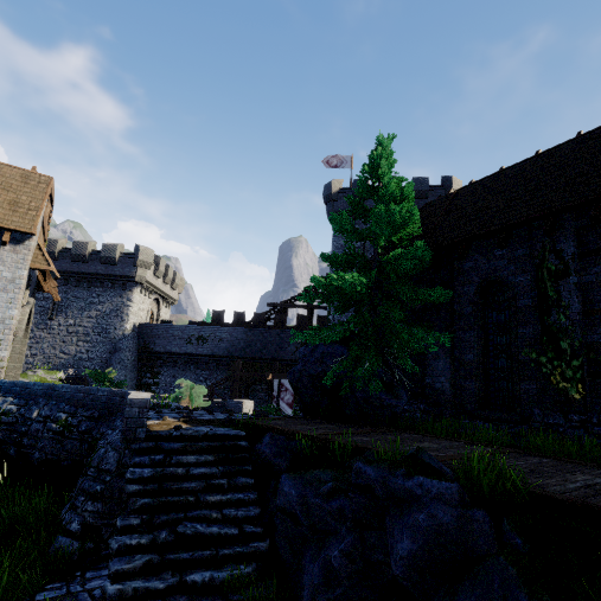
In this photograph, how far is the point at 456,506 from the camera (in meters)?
3.80

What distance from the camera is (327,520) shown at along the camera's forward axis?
5.05 meters

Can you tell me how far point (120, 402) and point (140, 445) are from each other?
3328 millimetres

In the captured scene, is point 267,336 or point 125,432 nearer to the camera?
point 125,432

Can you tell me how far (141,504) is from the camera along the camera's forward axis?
21.1ft

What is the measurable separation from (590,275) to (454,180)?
2422 cm

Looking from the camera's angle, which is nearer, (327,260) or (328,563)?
(328,563)

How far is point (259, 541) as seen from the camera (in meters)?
6.36

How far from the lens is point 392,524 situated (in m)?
4.08

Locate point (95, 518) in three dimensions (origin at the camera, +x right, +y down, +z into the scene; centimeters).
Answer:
(-354, 381, 697)

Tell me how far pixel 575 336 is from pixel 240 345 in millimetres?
28536

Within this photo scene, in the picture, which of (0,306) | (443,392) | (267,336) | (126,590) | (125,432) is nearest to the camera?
(126,590)

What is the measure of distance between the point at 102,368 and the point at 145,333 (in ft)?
14.4

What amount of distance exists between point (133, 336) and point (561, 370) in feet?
111

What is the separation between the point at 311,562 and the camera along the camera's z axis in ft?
16.2

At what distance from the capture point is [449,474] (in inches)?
181

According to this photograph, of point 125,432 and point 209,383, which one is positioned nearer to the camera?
point 125,432

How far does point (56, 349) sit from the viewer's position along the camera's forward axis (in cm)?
3441

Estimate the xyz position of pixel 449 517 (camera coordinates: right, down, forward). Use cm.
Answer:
(153, 220, 375)

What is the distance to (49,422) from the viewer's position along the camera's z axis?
11.0 m

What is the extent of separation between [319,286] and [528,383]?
6.30 meters

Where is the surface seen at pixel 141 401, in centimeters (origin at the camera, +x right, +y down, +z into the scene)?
(-313, 201, 787)

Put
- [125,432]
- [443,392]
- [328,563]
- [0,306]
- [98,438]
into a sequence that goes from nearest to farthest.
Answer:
1. [328,563]
2. [125,432]
3. [98,438]
4. [443,392]
5. [0,306]
